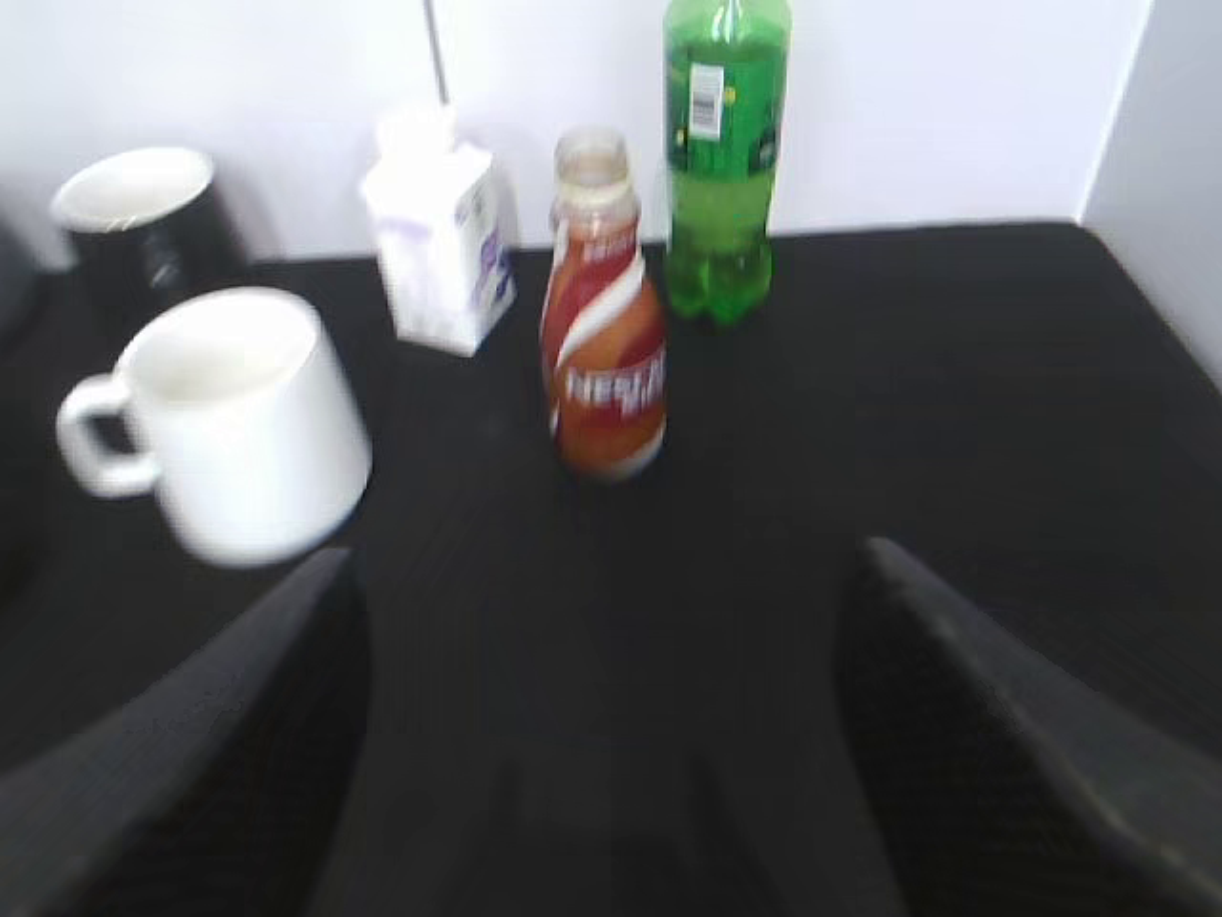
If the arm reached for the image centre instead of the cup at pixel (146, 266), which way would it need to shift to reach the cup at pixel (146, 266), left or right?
left

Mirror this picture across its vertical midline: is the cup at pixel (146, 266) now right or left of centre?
right

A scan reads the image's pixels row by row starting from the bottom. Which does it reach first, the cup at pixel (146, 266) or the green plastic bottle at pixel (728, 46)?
the cup

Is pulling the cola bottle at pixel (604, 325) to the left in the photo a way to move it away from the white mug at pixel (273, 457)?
no

